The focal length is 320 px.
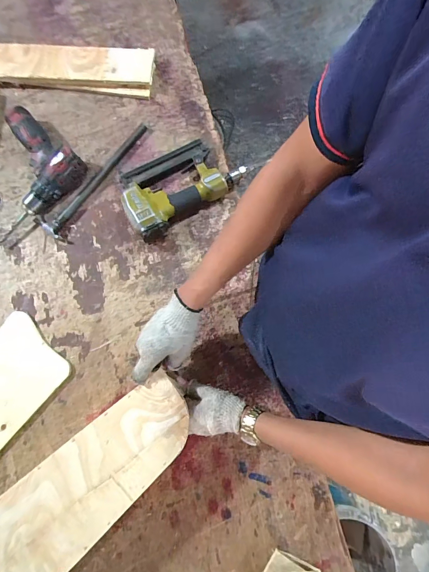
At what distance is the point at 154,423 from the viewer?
0.494 m

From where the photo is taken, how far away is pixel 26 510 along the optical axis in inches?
18.82

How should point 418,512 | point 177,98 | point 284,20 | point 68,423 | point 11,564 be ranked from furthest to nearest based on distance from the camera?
point 284,20 → point 177,98 → point 68,423 → point 11,564 → point 418,512

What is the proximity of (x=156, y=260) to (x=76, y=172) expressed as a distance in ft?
0.766

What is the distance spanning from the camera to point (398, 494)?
1.063 feet

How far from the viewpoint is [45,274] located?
65.5 centimetres

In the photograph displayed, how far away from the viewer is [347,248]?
11.61 inches

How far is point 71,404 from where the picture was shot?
0.600 meters

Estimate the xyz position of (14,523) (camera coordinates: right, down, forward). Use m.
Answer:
(-0.291, 0.349, 0.474)

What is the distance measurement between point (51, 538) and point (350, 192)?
0.607m

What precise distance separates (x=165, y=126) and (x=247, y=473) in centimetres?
70.5

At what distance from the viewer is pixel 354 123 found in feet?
0.879

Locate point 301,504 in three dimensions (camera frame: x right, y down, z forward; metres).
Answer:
(0.153, 0.382, 0.533)

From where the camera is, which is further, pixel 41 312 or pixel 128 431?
pixel 41 312

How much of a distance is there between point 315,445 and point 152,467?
0.809ft

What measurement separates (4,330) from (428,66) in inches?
27.86

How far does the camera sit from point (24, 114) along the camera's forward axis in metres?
0.676

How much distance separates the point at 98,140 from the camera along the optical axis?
0.712 m

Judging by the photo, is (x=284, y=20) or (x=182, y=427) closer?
(x=182, y=427)

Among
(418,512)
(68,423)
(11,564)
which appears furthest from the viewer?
(68,423)

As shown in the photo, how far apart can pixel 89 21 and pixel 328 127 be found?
2.521 feet

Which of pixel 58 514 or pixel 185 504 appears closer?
pixel 58 514

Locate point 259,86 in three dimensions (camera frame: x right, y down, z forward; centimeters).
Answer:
(21.3, -92.2, 151.4)
